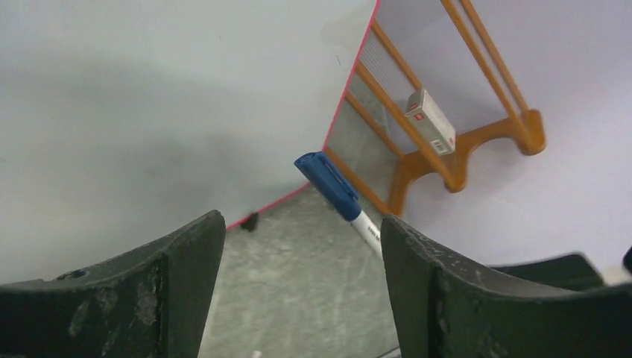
Prompt: To centre the whiteboard at (x=170, y=97) in the shot, which way should the camera pan, right or left? Answer in JSON.
Response: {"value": "left"}

Prompt: If the hand sits mid-frame, which side of it, right or left, has more room to spare because of the whiteboard at (x=170, y=97)? Answer in JSON.
Response: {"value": "right"}

